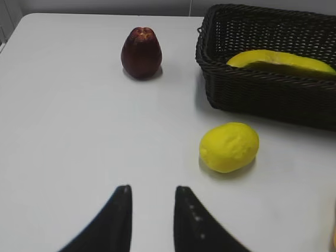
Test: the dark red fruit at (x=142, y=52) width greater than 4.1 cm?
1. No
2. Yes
2. Yes
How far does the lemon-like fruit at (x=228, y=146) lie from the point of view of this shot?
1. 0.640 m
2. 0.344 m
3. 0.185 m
2. 0.344 m
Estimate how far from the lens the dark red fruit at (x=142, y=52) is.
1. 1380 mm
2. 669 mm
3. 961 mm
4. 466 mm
4. 466 mm
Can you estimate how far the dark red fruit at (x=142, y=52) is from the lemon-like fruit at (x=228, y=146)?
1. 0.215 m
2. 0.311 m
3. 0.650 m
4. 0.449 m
1. 0.215 m
